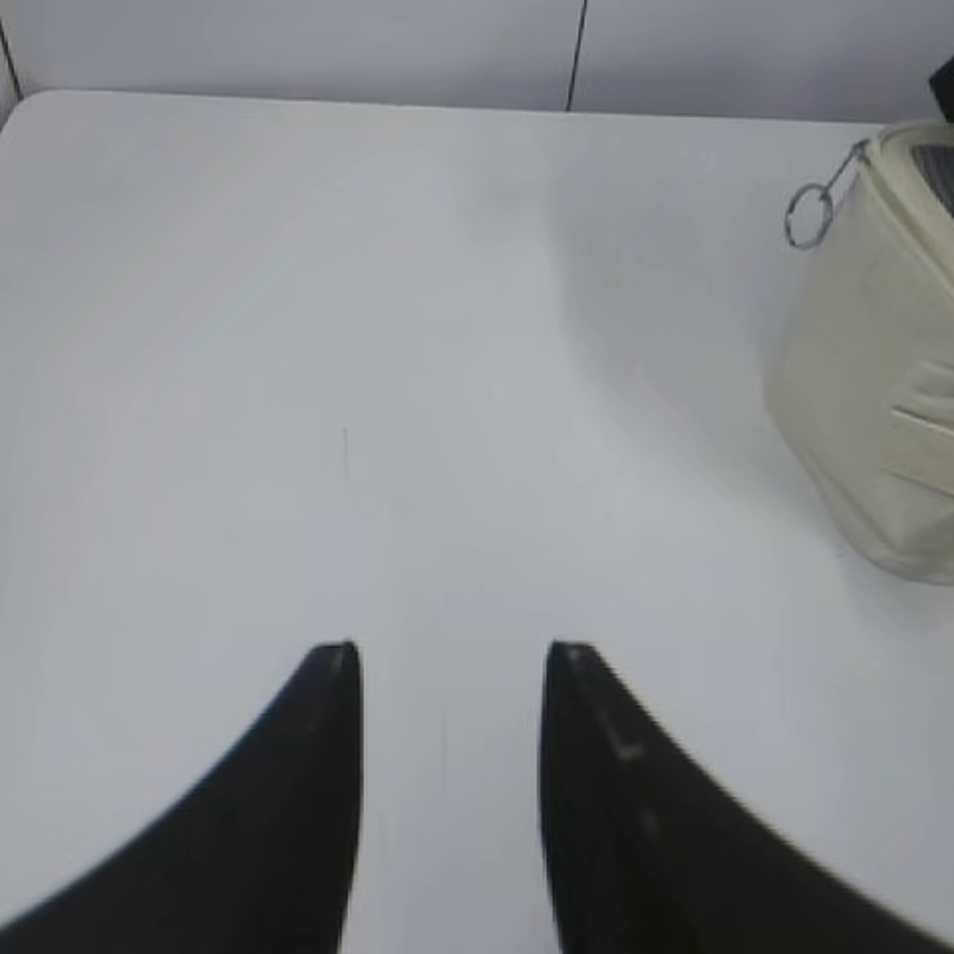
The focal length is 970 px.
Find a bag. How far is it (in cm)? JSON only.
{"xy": [917, 386], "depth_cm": 36.3}
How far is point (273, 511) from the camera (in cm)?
43.6
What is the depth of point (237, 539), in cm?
42.5
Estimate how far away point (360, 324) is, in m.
0.522
